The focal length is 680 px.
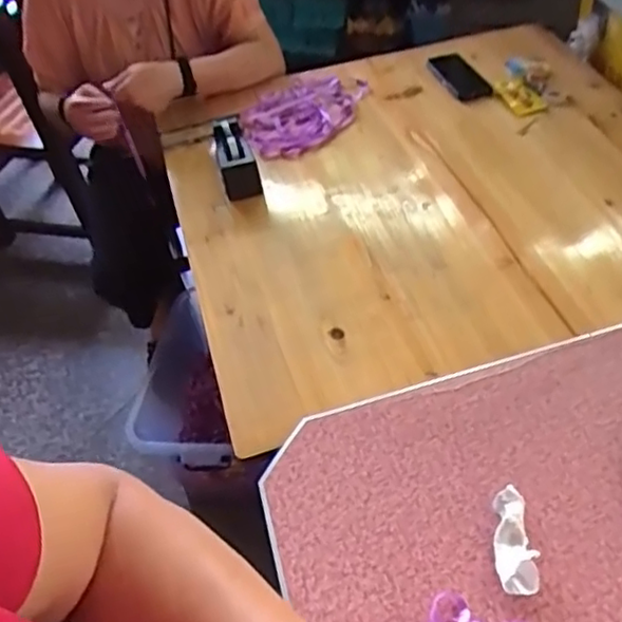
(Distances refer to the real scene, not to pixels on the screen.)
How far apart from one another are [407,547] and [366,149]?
70.1 cm

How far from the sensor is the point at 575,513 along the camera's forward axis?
673 mm

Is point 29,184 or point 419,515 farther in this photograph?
point 29,184

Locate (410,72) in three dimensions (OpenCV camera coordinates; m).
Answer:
(0.184, -0.438, 1.254)

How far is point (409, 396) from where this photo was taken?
0.805 meters

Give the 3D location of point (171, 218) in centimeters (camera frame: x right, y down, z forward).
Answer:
(-41.6, -27.9, 212.5)

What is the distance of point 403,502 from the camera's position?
2.343ft

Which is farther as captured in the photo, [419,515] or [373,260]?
[373,260]

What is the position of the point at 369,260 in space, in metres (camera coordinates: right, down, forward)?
(0.085, -0.073, 0.980)

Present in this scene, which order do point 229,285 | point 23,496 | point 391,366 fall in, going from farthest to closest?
point 229,285 > point 391,366 > point 23,496

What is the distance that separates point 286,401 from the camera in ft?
3.002

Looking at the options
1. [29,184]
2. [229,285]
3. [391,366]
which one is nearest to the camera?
[391,366]

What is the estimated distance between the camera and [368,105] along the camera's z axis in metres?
1.230

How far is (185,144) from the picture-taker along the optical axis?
1275 mm

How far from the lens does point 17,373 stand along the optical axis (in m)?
1.939

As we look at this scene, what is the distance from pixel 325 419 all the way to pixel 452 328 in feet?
0.720

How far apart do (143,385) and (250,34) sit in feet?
2.753

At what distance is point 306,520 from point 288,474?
0.059 m

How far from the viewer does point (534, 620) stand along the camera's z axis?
2.000ft

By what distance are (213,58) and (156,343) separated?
2.269 feet

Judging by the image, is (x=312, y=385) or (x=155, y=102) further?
(x=155, y=102)

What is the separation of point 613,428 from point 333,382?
0.361 metres

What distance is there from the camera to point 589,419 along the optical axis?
74.0 cm
